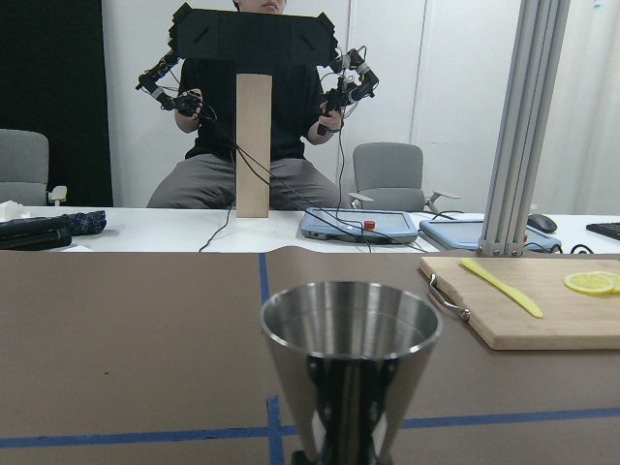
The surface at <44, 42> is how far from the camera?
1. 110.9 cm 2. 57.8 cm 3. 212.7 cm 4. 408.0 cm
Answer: 3. 212.7 cm
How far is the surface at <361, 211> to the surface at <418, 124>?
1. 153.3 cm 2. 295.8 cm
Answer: 1. 153.3 cm
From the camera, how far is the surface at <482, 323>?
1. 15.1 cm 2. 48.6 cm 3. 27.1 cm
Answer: 2. 48.6 cm
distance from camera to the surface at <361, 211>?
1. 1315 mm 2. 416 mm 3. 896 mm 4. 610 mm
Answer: 1. 1315 mm
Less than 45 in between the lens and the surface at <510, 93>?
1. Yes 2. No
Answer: 1. Yes
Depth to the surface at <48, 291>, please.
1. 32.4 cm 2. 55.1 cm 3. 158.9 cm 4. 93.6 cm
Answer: 2. 55.1 cm
